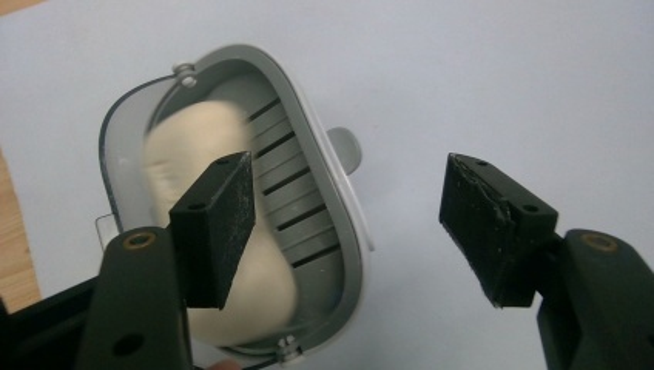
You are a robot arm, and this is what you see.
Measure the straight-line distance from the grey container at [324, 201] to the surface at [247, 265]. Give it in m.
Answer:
0.045 m
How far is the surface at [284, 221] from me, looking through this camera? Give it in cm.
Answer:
14.4 cm
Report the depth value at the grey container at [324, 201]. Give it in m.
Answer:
0.141 m
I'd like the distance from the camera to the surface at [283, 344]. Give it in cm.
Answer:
12.6 cm
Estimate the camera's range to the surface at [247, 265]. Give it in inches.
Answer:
4.3 in
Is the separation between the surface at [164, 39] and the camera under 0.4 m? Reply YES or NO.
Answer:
YES
